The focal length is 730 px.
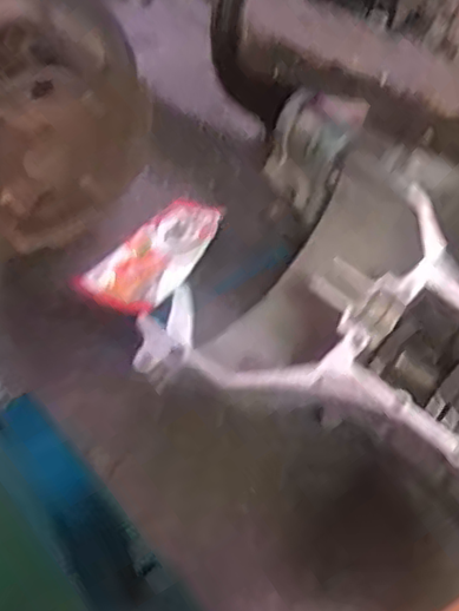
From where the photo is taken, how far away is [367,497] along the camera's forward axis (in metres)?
0.57

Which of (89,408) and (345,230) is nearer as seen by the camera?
(89,408)

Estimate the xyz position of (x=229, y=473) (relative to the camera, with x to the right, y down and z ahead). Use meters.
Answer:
(0.001, 0.137, 0.587)

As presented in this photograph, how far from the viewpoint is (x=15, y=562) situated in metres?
0.68

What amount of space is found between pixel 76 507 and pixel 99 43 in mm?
418

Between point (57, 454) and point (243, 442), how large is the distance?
0.18 meters

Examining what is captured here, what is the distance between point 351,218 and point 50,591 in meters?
0.45

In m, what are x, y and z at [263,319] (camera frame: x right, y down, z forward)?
(0.034, 0.014, 0.700)

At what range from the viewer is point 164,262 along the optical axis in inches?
30.50

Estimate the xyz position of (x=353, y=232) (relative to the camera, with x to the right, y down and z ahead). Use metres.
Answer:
(0.120, -0.069, 0.698)

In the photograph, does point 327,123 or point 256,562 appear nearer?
point 256,562

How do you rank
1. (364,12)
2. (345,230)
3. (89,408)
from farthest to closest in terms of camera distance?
(364,12), (345,230), (89,408)

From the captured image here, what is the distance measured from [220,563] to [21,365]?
0.36 metres

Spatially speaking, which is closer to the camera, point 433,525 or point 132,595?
point 433,525

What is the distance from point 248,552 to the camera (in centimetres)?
55.9

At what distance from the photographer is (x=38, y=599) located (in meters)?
0.68

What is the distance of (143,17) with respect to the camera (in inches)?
55.42

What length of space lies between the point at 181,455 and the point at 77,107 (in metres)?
0.34

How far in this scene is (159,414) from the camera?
2.031 ft

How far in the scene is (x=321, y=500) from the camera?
1.893 ft

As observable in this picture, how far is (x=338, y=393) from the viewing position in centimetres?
52.2

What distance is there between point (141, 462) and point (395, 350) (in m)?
0.23

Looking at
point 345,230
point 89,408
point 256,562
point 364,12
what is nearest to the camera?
point 256,562
